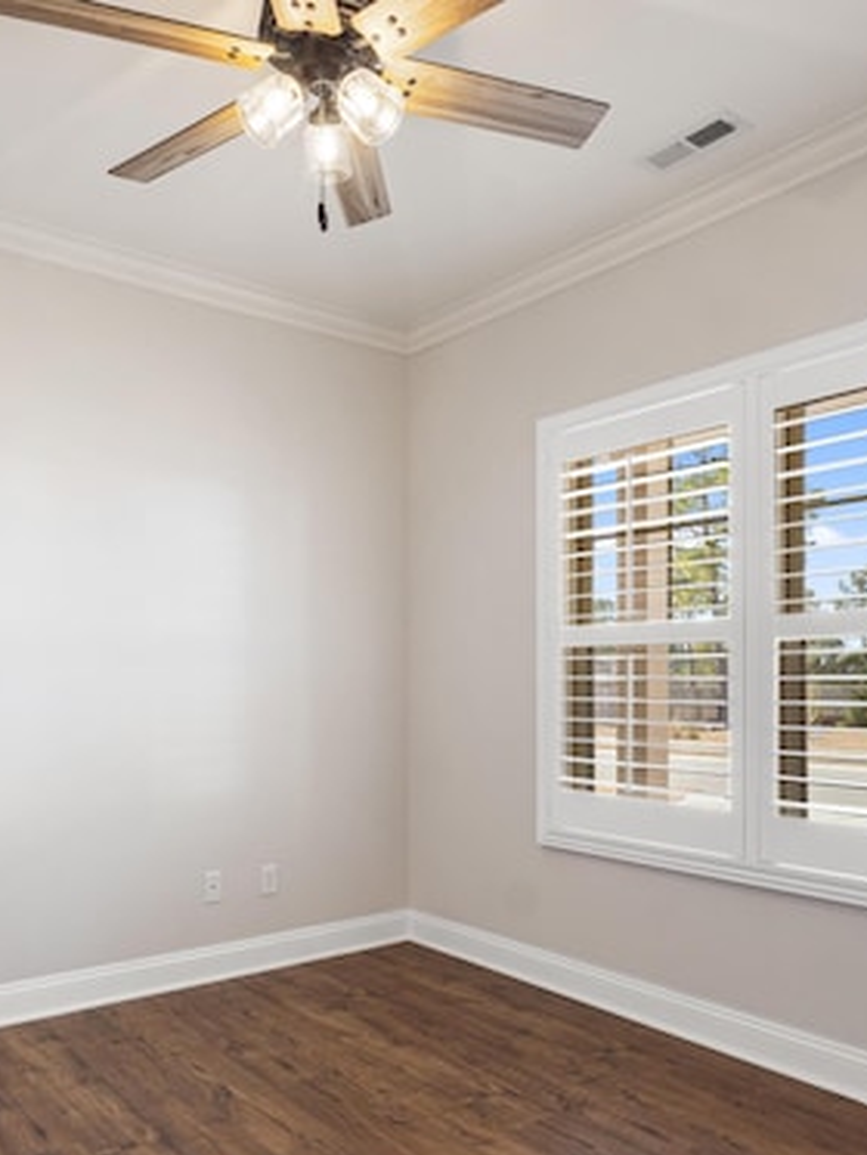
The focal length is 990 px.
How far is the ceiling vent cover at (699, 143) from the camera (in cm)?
300.0
